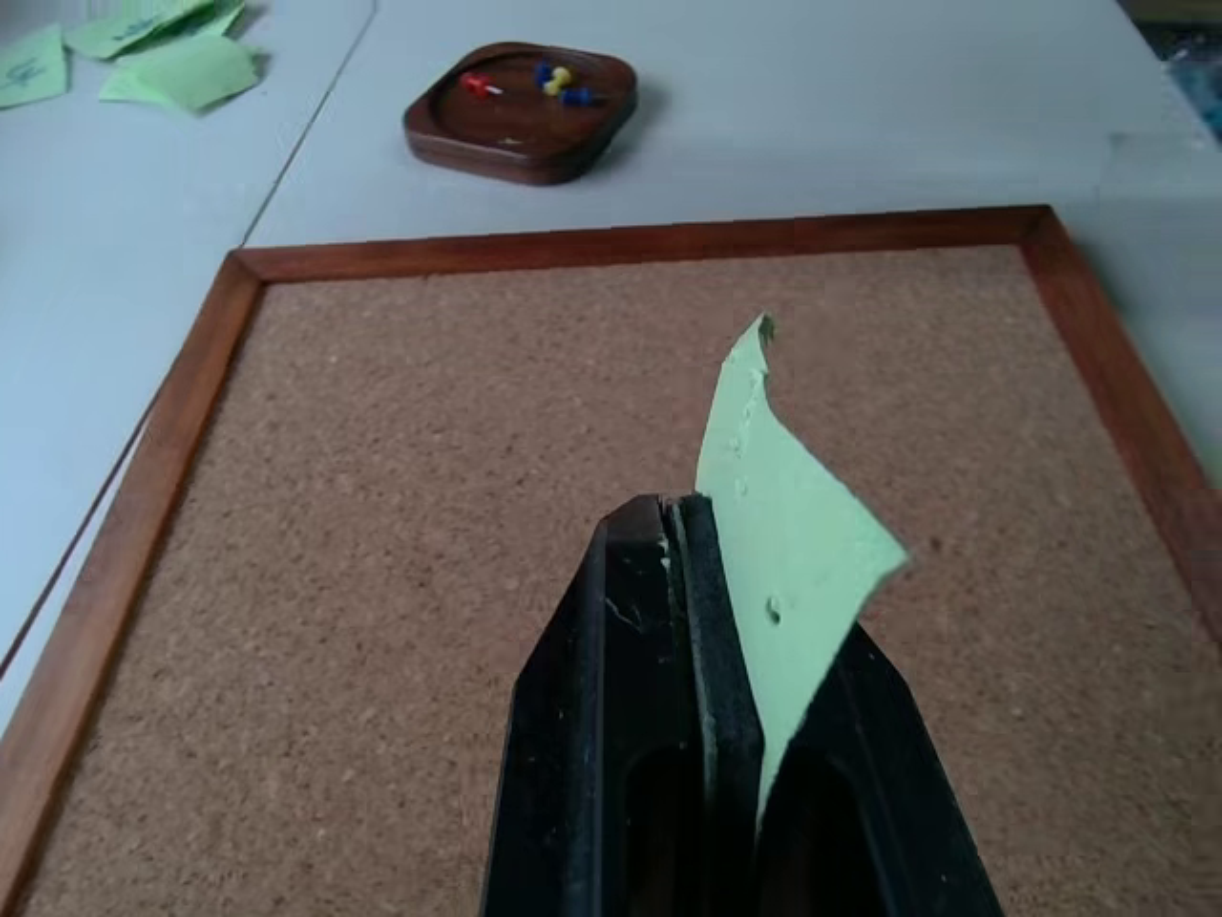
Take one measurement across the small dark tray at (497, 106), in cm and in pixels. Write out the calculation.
Physical span ≈ 8.8 cm
Opposite edges: (425, 92), (619, 131)
Span in pixels = sqrt((619 - 425)^2 + (131 - 92)^2) = 198 px
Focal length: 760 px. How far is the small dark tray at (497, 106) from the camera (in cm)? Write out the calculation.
Distance = focal length * physical span / span in pixels = 760 * 8.8 / 198 = 33.8 cm
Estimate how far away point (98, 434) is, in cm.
22.7
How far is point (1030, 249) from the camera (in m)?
0.250
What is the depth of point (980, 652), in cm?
17.1
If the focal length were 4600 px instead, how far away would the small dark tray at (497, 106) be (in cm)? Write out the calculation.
Distance = focal length * physical span / span in pixels = 4600 * 8.8 / 198 = 204.4 cm
